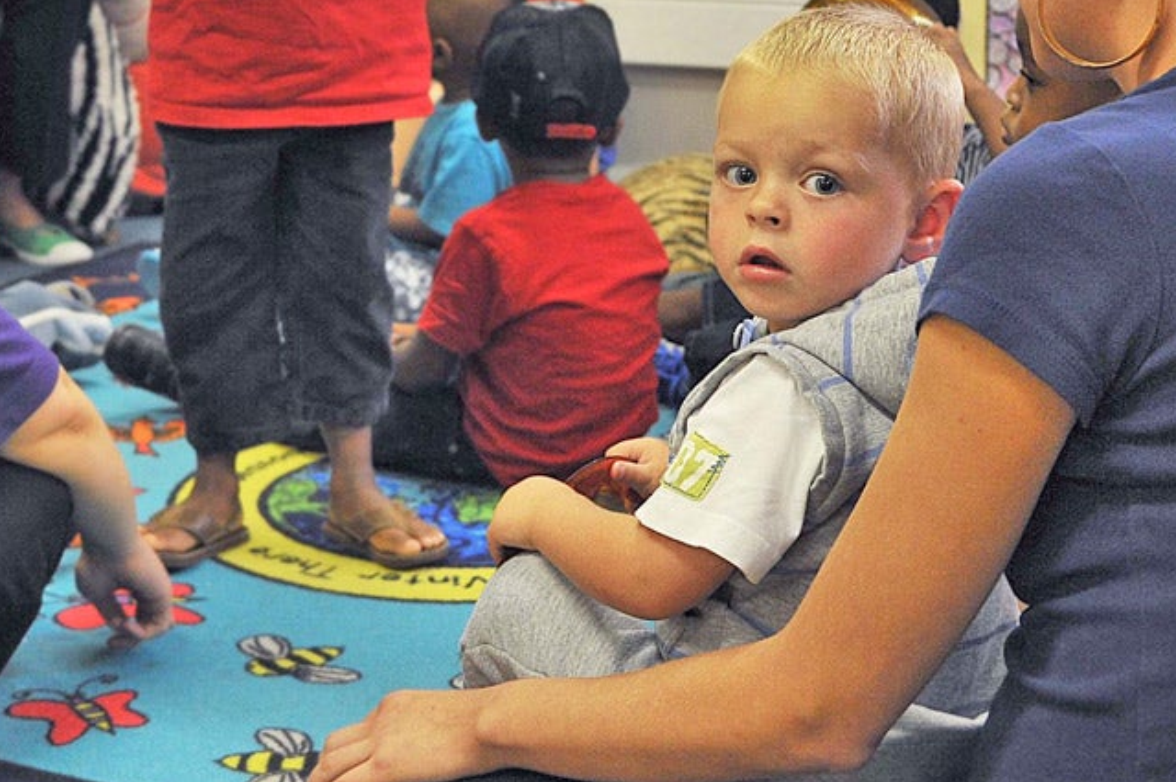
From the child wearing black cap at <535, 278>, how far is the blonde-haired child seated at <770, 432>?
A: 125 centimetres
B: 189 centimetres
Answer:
A: 125 centimetres
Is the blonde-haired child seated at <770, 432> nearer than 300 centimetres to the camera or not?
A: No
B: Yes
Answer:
B: Yes
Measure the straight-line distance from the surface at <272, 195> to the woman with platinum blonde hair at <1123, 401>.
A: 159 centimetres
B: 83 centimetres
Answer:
A: 159 centimetres
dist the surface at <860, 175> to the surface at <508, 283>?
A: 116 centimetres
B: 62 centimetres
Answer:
A: 116 centimetres
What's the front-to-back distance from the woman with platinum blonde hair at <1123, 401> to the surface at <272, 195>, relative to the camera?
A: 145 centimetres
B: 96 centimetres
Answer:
A: 145 centimetres
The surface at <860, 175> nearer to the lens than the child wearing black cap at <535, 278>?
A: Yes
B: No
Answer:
A: Yes
